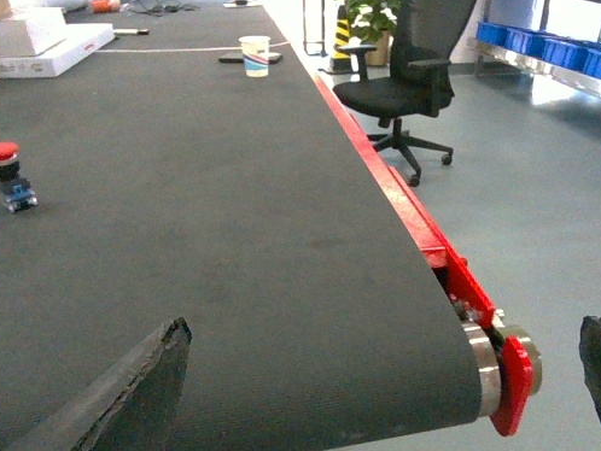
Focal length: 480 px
Operator: how far away is the point at (56,303) from the camera in this shot
Answer in metres. Round it. Tell me briefly.
Robot: Approximately 0.47 m.
Operator: Give me the range from the camera to the point at (186,116). Answer in metres. Round it. Tell me briefly.
Robot: The camera is 0.96 m from the point at (186,116).
Operator: Tell me which of the point at (116,217) and the point at (324,392) is more distant from the lens. Tell me briefly.
Robot: the point at (116,217)
Operator: Let me know the depth of the point at (213,54). Answer in metres. Round it. Tell me briefly.
Robot: Its depth is about 1.44 m.
Operator: Give the depth of the point at (226,64) relative to the camera. Answer in metres. Round it. Tell me briefly.
Robot: The point at (226,64) sits about 1.33 m away.
Operator: What is the direct line distance between the point at (116,217) and the point at (186,116), in metres? Round it. Tell me briefly.
Robot: ~0.40 m
